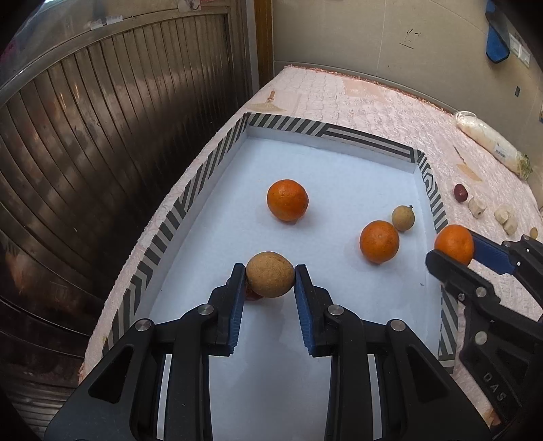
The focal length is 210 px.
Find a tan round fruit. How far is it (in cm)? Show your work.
Location: (270, 274)
Opposite edges: (246, 274), (294, 274)
Apparent size = 294 - 246 = 48 px
Actual size ≈ 2.5 cm
Depth = focal length · actual size / apparent size = 210 · 2.5 / 48 = 10.9 cm
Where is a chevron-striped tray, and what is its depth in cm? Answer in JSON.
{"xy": [355, 176], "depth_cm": 20.8}
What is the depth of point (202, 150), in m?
0.25
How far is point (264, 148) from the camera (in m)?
0.23
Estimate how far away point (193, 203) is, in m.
0.17
